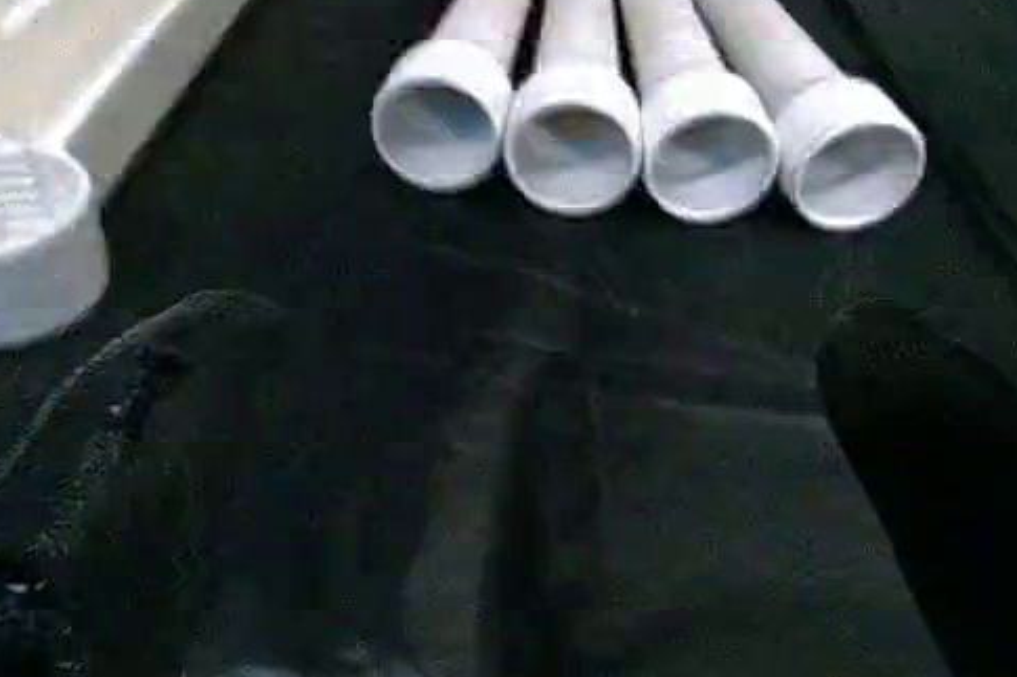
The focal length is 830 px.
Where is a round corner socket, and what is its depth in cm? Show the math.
Location: (852, 151)
Endpoints: (793, 202), (897, 108)
Size in pixels = √((897 - 793)² + (202 - 108)²) = 140 px
True size ≈ 5.2 cm
Depth = focal length · true size / size in pixels = 830 · 5.2 / 140 = 30.8 cm
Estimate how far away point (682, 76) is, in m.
0.324
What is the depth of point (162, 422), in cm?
7.5
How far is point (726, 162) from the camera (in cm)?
32.1
